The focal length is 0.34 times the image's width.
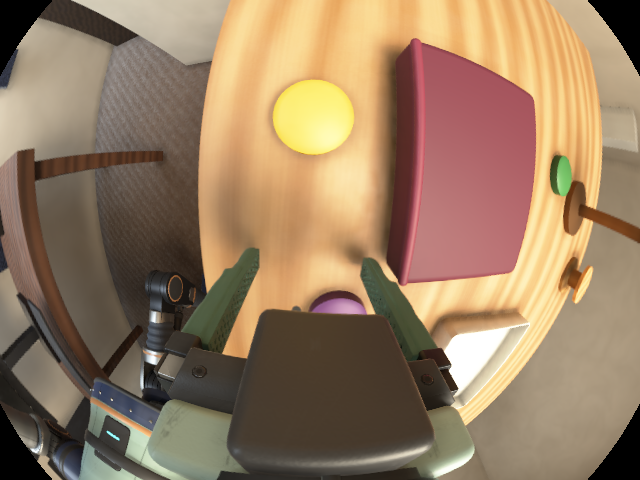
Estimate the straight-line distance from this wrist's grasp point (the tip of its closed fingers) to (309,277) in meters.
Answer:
0.025

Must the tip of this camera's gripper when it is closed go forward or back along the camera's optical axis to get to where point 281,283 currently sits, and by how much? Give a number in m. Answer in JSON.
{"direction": "forward", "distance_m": 0.021}

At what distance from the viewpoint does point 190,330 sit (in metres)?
0.072

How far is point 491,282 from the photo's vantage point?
20.2 centimetres

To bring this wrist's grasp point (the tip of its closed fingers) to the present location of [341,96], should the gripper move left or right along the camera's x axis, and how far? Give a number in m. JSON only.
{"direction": "right", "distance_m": 0.022}

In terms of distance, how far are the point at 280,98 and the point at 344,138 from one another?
5.3cm

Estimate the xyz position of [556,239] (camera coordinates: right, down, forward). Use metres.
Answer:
(0.364, -0.001, 0.189)

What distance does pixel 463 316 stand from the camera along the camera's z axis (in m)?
0.217

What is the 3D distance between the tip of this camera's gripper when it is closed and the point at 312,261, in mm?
15

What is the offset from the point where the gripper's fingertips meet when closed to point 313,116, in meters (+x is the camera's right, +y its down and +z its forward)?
(0.003, -0.100, -0.039)

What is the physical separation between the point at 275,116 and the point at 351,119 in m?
0.052

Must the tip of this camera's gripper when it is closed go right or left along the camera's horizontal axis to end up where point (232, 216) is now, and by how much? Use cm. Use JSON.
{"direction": "left", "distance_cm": 6.4}

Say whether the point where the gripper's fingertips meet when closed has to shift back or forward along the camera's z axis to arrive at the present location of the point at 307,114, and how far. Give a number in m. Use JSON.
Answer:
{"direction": "back", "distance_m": 0.039}

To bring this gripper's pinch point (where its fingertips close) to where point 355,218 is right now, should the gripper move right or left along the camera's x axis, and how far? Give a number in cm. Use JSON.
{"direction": "right", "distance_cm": 3.5}

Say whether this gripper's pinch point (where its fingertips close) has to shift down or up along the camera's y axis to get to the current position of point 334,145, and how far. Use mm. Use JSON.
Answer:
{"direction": "up", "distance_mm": 82}

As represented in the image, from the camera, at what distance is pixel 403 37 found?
11.7cm

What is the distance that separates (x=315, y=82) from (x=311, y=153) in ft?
0.172

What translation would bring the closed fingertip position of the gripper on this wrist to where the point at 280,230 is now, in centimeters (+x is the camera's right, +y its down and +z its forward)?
(-2.5, -2.5, 0.4)

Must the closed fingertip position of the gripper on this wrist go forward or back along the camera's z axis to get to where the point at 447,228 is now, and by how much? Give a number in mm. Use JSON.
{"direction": "back", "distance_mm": 34}

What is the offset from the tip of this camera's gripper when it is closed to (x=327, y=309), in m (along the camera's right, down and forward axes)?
(0.014, 0.042, 0.013)
